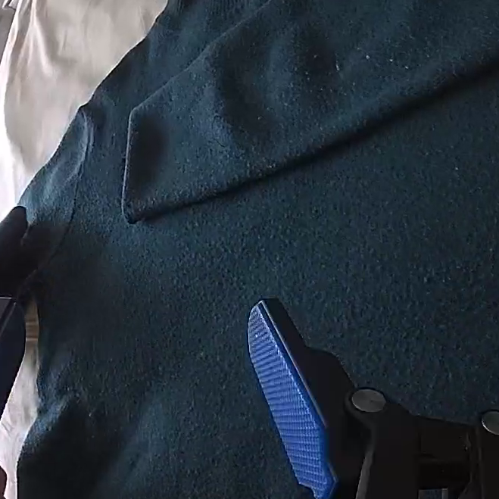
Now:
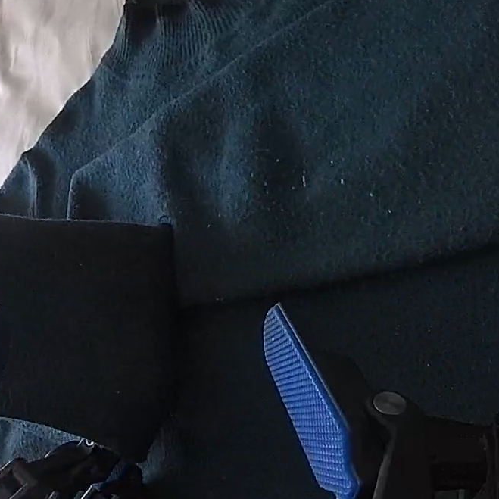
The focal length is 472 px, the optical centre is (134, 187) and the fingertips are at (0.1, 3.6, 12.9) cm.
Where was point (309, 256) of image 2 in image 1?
[347, 113]
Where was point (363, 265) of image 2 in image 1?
[391, 102]
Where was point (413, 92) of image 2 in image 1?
out of view
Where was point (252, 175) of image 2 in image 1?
[295, 69]
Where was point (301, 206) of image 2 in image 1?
[337, 84]
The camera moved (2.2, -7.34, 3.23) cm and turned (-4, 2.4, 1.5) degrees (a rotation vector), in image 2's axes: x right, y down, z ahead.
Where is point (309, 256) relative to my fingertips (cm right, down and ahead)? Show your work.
Match in image 1: (347, 113)
Lens distortion: significant, but it mostly cancels in the depth
Corrected for the turn = (347, 113) rotated by (4, -2.4, -1.5) degrees = (324, 75)
Disparity in y = 75 − 256 = -181 px
Pixels from centre = 75 − 187 = -112 px
Depth = (focal length × move down − pixels from centre × move ahead) ÷ disparity = (472 × (-7.34) − (-112) × 3.23) ÷ (-181) = (-3464.48 − (-361.76)) ÷ (-181) = -3102.72 ÷ (-181) = 17.1 cm
Right of the camera ≈ 6.7 cm
Down from the camera ≈ 2.7 cm
Offset = (right, down, depth) − fingertips = (6.7, 2.7, 17.1) − (0.1, 3.6, 12.9) = (6.6, -0.9, 4.2) cm
If I closed now, would that point be between the fingertips? no
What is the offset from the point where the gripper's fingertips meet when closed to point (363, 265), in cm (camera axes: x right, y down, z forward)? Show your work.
Match in image 1: (391, 102)
Lens distortion: too large to triangulate
Estimated depth ≈ 14.2 cm
Right of the camera ≈ 7.6 cm
Down from the camera ≈ 2.6 cm
Offset = (right, down, depth) − fingertips = (7.6, 2.6, 14.2) − (0.1, 3.6, 12.9) = (7.5, -1.0, 1.3) cm
If I closed now, would that point be between the fingertips? no
